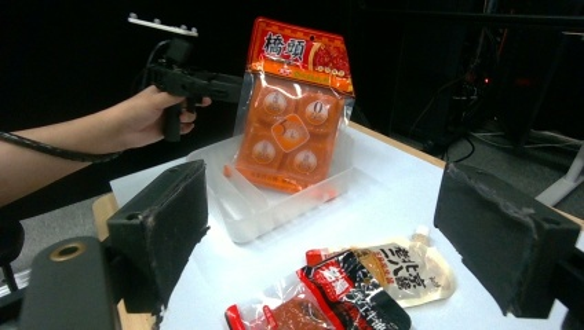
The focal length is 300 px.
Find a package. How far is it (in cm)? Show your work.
Position in the image: (296, 101)
Opposite edges: (280, 190), (310, 29)
Apparent span = sqrt((310 - 280)^2 + (190 - 29)^2) = 164 px
True span ≈ 26.3 cm
Distance = focal length * true span / apparent span = 300 * 26.3 / 164 = 48.1 cm
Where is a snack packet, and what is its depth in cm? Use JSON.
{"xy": [329, 297], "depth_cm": 31.3}
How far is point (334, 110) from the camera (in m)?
0.477
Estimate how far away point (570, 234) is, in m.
0.060
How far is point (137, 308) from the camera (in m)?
0.070
